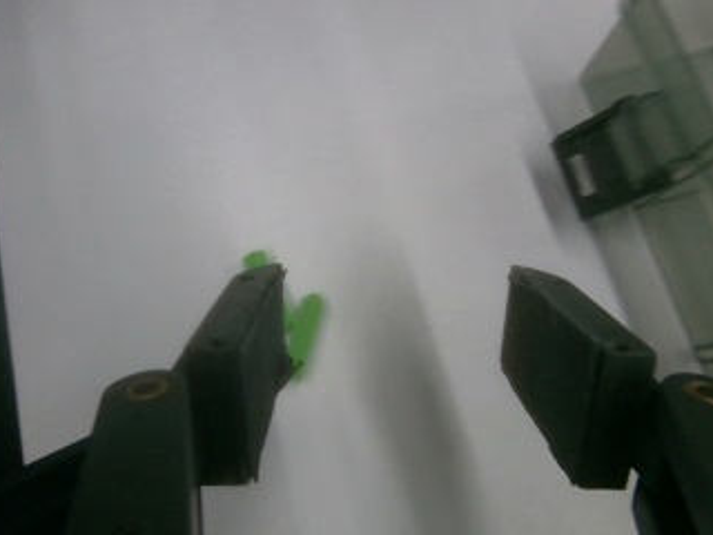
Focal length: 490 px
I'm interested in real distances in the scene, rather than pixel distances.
measured distance the spot at [455, 88] to the spot at [21, 56] ... 14.7cm
the spot at [526, 495] ↔ the spot at [112, 500] distance ... 11.9cm
nearest pick (the spot at [526, 495], the spot at [455, 88]) ... the spot at [526, 495]
